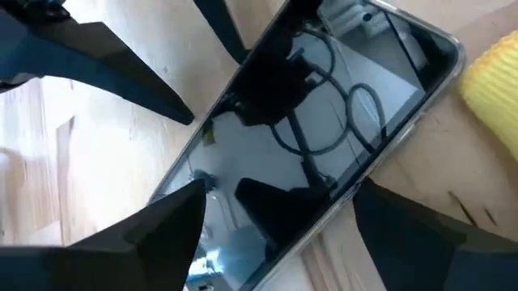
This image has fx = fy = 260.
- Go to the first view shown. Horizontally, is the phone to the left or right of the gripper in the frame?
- Right.
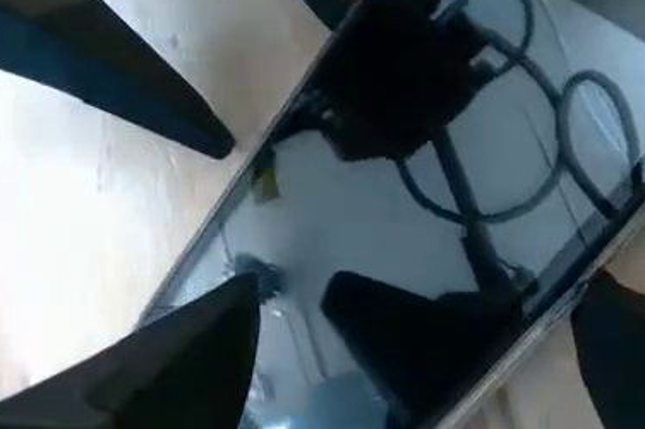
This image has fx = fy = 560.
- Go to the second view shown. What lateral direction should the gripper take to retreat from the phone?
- Left.
